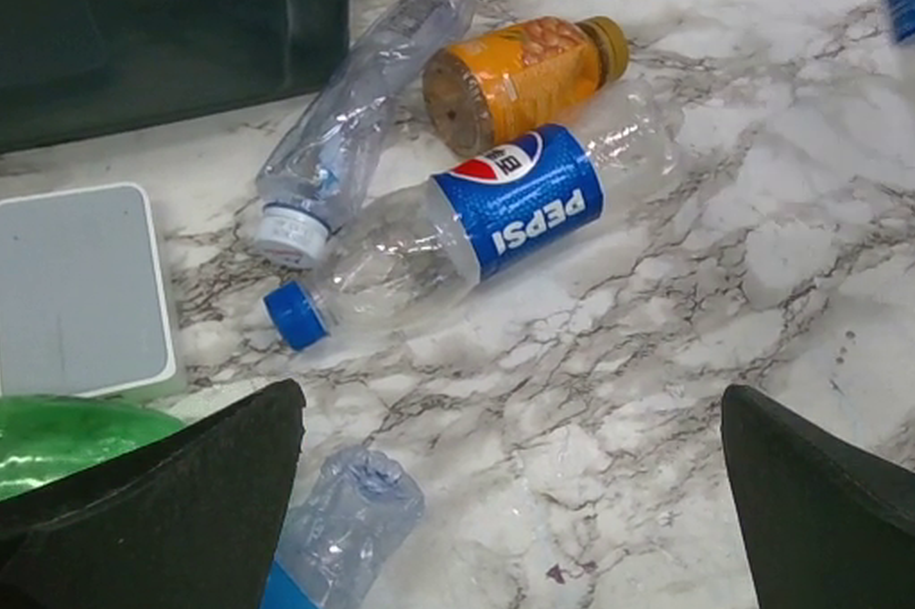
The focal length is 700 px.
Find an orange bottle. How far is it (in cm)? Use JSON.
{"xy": [509, 77], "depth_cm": 35.8}
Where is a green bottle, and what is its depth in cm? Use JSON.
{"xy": [54, 439], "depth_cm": 26.2}
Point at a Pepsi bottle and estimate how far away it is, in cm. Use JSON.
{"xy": [500, 214], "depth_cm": 33.6}
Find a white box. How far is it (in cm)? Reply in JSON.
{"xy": [76, 291], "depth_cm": 31.1}
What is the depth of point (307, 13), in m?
0.33
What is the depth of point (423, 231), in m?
0.33
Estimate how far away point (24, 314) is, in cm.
30.2
